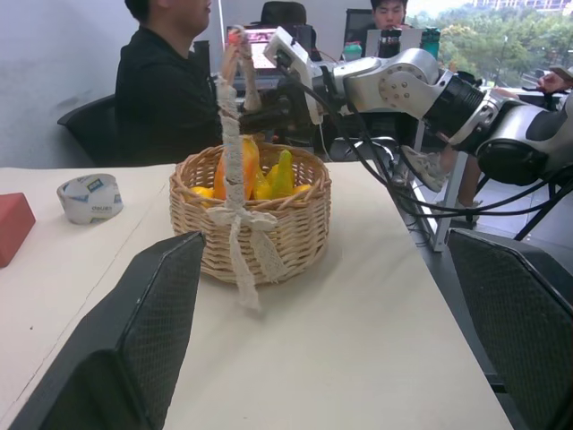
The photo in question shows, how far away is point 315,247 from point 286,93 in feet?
0.570

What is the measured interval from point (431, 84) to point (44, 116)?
0.955m

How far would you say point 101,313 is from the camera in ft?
0.204

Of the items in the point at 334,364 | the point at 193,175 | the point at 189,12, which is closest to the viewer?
the point at 334,364

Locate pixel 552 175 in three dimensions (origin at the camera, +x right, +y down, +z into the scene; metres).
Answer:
(0.256, -0.039, 0.334)

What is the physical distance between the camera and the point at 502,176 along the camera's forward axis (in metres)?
0.356

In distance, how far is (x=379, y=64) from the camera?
1.256ft

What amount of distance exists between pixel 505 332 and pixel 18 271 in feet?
1.750

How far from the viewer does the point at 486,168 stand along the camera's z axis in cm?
36.2

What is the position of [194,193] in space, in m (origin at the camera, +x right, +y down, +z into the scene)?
(-0.091, -0.022, 0.351)

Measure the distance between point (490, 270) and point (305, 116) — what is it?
1.106 ft

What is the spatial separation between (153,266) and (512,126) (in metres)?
0.381

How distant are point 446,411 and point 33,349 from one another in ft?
1.216

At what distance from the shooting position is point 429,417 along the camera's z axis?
269mm

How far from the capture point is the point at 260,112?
397mm

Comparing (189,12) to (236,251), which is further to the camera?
(189,12)

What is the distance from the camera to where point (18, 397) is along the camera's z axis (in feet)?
0.950

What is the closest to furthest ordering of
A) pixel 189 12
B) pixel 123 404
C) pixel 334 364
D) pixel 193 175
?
1. pixel 123 404
2. pixel 334 364
3. pixel 193 175
4. pixel 189 12

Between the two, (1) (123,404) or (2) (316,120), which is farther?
(2) (316,120)

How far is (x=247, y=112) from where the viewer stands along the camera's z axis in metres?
0.400

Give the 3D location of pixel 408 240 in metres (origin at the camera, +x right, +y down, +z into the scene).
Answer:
(0.164, 0.033, 0.473)

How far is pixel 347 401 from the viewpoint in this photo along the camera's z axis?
283 millimetres
